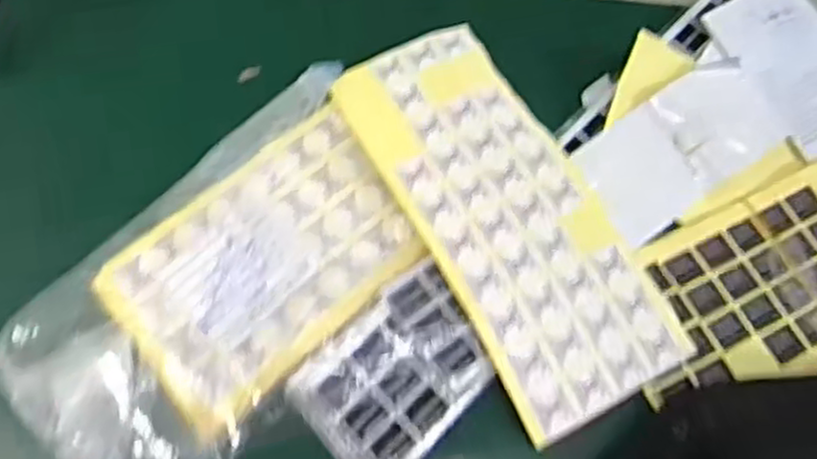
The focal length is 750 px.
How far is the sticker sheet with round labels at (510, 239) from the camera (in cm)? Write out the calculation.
Endpoints: (406, 43), (619, 404)
Actual size ≈ 21.4 cm
Apparent size = √((619 − 406)² + (404 − 43)²) = 419 px
Depth = focal length × actual size ÷ apparent size = 750 × 21.4 ÷ 419 = 38.3 cm
